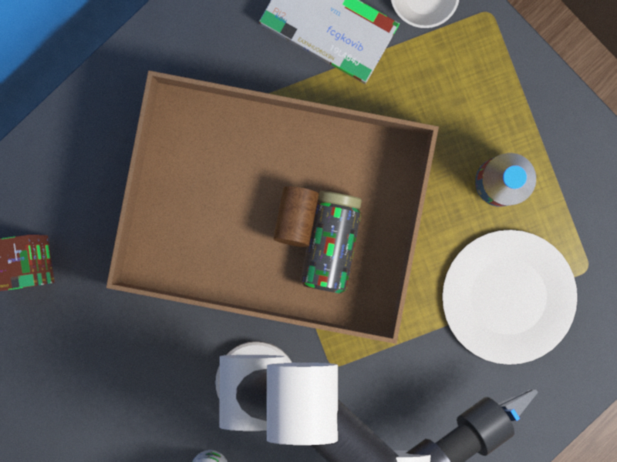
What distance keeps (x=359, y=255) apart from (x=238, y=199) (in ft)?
0.620

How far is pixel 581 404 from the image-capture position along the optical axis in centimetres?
267.4

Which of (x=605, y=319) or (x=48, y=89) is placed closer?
(x=605, y=319)

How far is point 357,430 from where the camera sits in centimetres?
233.8

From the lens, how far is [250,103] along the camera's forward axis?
2672 millimetres

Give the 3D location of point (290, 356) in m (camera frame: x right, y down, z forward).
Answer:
(-0.026, 0.178, 2.675)

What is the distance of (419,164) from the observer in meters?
2.672

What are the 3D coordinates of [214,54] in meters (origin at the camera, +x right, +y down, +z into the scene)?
(-0.133, -0.251, 2.677)

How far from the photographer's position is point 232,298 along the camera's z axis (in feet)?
8.763

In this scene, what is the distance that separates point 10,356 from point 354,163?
0.559 meters

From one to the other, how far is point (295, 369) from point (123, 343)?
47.0cm

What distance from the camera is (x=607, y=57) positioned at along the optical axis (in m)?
3.490

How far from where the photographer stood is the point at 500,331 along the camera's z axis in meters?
2.670

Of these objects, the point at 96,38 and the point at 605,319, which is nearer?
the point at 605,319

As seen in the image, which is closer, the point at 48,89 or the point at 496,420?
the point at 496,420

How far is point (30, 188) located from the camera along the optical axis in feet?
8.780

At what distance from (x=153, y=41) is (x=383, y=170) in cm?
37.4
